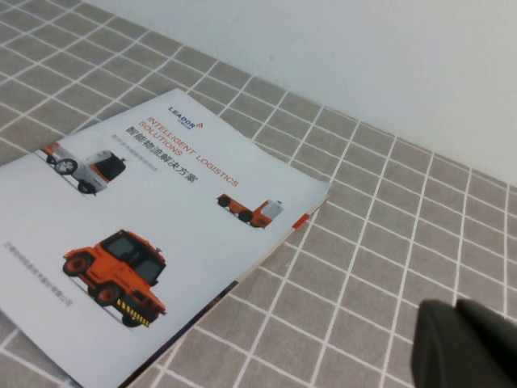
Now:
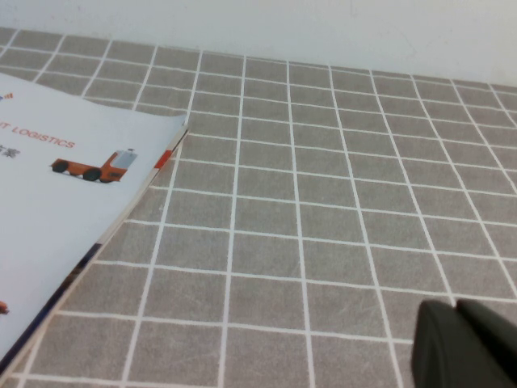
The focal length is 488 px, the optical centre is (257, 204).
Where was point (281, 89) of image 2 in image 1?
[418, 179]
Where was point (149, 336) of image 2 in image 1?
[254, 373]
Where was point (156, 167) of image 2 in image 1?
[294, 227]
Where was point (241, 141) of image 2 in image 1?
[368, 222]
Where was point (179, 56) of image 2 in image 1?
[339, 121]
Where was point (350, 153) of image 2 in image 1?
[461, 266]
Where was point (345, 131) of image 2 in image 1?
[464, 241]
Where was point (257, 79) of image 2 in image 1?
[399, 163]
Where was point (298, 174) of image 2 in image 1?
[408, 270]
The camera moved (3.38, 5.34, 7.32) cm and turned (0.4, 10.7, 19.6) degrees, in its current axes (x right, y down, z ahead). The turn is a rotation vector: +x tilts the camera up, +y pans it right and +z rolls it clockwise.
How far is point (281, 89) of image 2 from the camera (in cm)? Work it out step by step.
Match in image 1: (418, 179)
Lens distortion: small
Corrected for the turn = (418, 179) rotated by (-0.4, -10.7, -19.6) degrees = (307, 148)
Parallax in y = 148 − 89 = 59 px
Pixels from centre = 148 − 204 = -56 px
Depth = (focal length × move down − pixels from centre × move ahead) / parallax = (488 × 5.34 − (-56) × 7.32) / 59 = (2605.92 − (-409.92)) / 59 = 3015.84 / 59 = 51.1 cm
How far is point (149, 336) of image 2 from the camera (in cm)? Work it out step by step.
Match in image 1: (254, 373)
Lens distortion: small
Corrected for the turn = (254, 373) rotated by (-0.4, -10.7, -19.6) degrees = (222, 385)
Parallax in x = 222 − 149 = 73 px
Pixels from centre = 222 − 257 = -35 px
Depth = (focal length × move right − pixels from centre × move ahead) / parallax = (488 × 3.38 − (-35) × 7.32) / 73 = (1649.44 − (-256.2)) / 73 = 1905.64 / 73 = 26.1 cm
